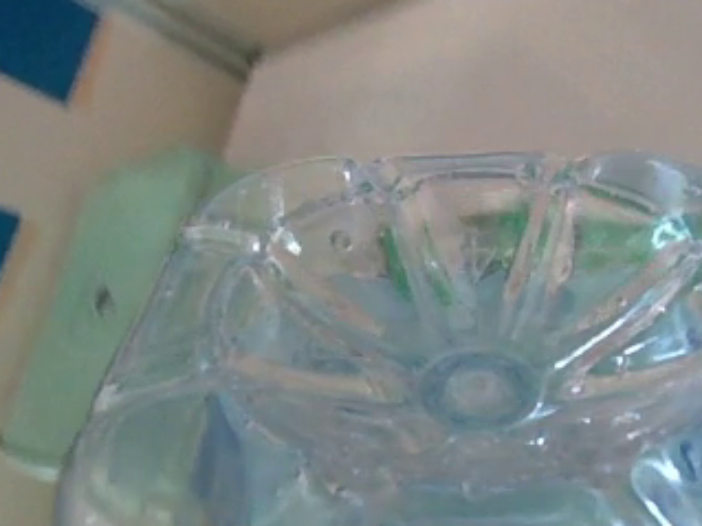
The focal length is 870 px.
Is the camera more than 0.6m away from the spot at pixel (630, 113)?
nope
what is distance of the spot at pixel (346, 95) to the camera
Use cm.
Roughly 70.2cm from the viewpoint.
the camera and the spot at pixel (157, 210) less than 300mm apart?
nope
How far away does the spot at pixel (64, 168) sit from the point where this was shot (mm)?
Roughly 821mm.
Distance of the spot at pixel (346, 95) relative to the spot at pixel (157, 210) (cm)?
It's about 17.2cm.
